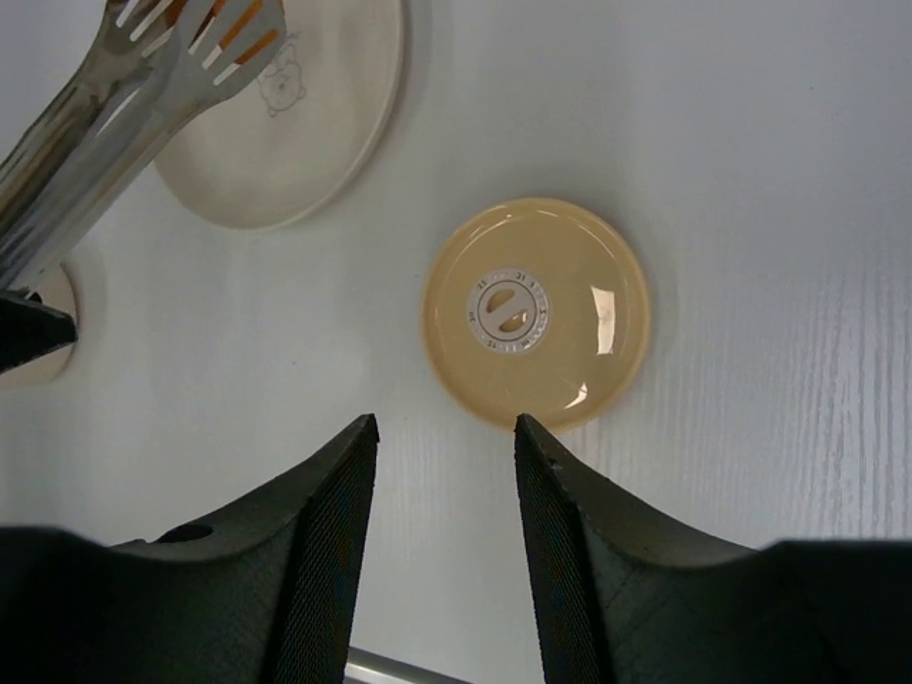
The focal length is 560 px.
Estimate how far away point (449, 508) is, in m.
0.310
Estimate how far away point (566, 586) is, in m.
0.081
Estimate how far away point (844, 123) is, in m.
0.227
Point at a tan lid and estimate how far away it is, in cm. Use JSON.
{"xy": [536, 312], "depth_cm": 27.4}
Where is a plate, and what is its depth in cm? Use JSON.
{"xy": [280, 148], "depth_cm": 34.4}
